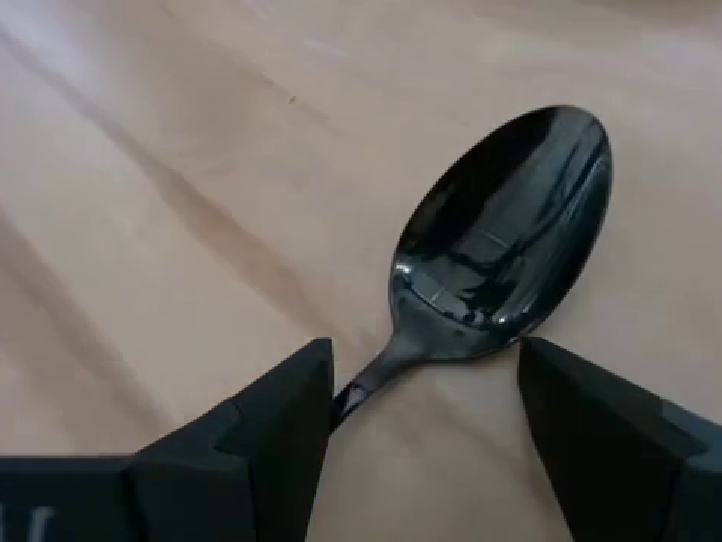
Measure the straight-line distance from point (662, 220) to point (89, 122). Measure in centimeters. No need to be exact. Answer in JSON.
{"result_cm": 18}
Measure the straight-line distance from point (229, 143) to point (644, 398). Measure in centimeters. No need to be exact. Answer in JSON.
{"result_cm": 14}
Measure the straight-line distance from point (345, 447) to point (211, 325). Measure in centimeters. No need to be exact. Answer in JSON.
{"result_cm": 5}
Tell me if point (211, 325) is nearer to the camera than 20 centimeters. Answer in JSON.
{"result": true}
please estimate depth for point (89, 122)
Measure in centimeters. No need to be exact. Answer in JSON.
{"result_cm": 17}
